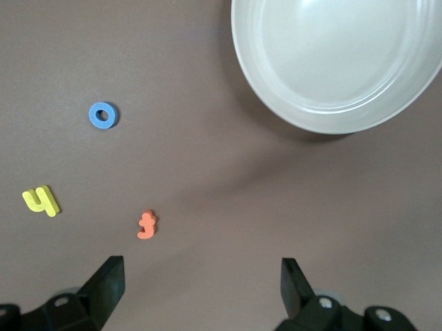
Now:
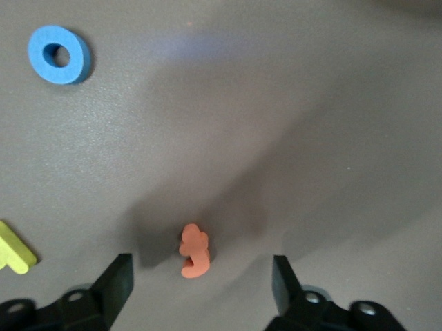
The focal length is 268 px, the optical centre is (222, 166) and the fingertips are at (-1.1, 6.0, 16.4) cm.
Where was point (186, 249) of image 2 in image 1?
[142, 223]
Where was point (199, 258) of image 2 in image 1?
[148, 228]
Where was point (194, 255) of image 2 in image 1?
[146, 227]
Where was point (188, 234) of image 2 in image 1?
[145, 215]
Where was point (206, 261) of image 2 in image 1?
[152, 231]
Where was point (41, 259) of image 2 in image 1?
[62, 211]
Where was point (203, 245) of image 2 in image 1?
[152, 222]
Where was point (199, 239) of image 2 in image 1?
[151, 219]
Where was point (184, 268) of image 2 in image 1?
[139, 233]
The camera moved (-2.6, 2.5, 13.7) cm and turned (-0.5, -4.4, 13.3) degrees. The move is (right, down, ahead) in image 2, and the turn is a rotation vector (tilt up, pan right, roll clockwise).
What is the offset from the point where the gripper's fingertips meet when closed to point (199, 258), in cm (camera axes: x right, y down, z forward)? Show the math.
In image 1: (148, 228)
Lens distortion: small
Without the rotation = (148, 228) rotated by (0.5, 4.4, -13.3) degrees = (185, 237)
Disparity in y = 237 - 258 = -21 px
Pixels from centre = 237 - 166 = 71 px
Depth = (focal length * move down - pixels from centre * move ahead) / disparity = (268 * 2.5 - 71 * 13.7) / (-21) = (670 - 972.7) / (-21) = -302.7 / (-21) = 14.4 cm
Right of the camera = (x - centre x) * depth / focal length = (199 - 222) * 14.4 / 268 = -1.2 cm
Down from the camera = (y - centre y) * depth / focal length = (258 - 166) * 14.4 / 268 = 4.9 cm
Offset = (right, down, depth) - fingertips = (-1.2, 4.9, 14.4) - (-1.1, 6.0, 16.4) = (-0.1, -1.1, -2.0) cm
Between the fingers? maybe
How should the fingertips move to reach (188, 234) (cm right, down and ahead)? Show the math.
In image 1: (145, 215)
Lens distortion: small, but there's too little parallax to triangulate reliably
Estimated depth ≈ 14.9 cm
Right of the camera = (x - centre x) * depth / focal length = (188 - 222) * 14.9 / 268 = -1.9 cm
Down from the camera = (y - centre y) * depth / focal length = (234 - 166) * 14.9 / 268 = 3.8 cm
Offset = (right, down, depth) - fingertips = (-1.9, 3.8, 14.9) - (-1.1, 6.0, 16.4) = (-0.8, -2.2, -1.5) cm
Between the fingers? no
